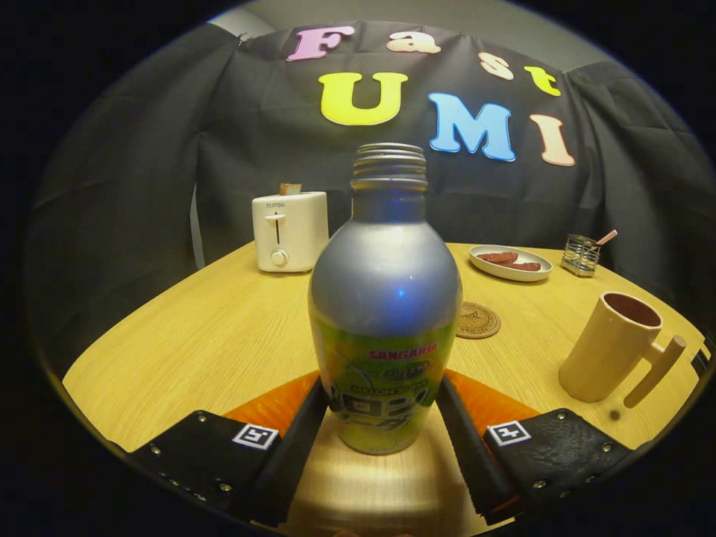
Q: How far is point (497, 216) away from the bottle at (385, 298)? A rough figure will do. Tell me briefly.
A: The vector from point (497, 216) to the bottle at (385, 298) has a length of 85 cm.
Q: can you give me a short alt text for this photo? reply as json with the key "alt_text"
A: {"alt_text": "a gripper around a metallic drink bottle on a table, with a toaster, a plate and a mug nearby and colourful letters on a dark backdrop"}
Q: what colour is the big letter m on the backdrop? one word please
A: blue
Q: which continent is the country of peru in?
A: peru is in south america.
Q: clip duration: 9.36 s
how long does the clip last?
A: the clip lasts 9.36 seconds.
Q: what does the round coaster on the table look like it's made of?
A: it looks like it's made of wood or cork.
